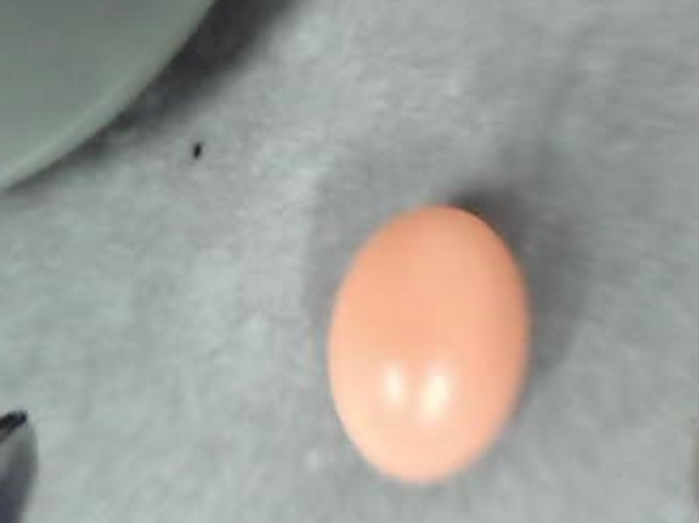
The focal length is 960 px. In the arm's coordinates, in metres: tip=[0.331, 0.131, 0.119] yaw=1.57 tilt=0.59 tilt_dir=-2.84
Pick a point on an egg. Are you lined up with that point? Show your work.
Egg: at (425, 353)
Spot straight below the gripper: (443, 440)
Offset right in the picture ≈ -0.003 m
Offset up in the picture ≈ 0.017 m
Picture right, in the arm's axes = (cos(yaw), sin(yaw)) = (cos(1.57), sin(1.57)) = (0.001, 1.000)
Picture up, in the arm's axes = (-sin(yaw), cos(yaw)) = (-1.000, 0.001)
Move = offset right * picture right + offset up * picture up = -0.003 * (0.001, 1.000) + 0.017 * (-1.000, 0.001) = (-0.017, -0.003) m
New position = tip + move = (0.331, 0.131) + (-0.017, -0.003) = (0.314, 0.128) m
Distance to move = sqrt((-0.017)^2 + (-0.003)^2) = 0.017 m
Lined up (within 0.02 m)? 0.017 < 0.02, so yes
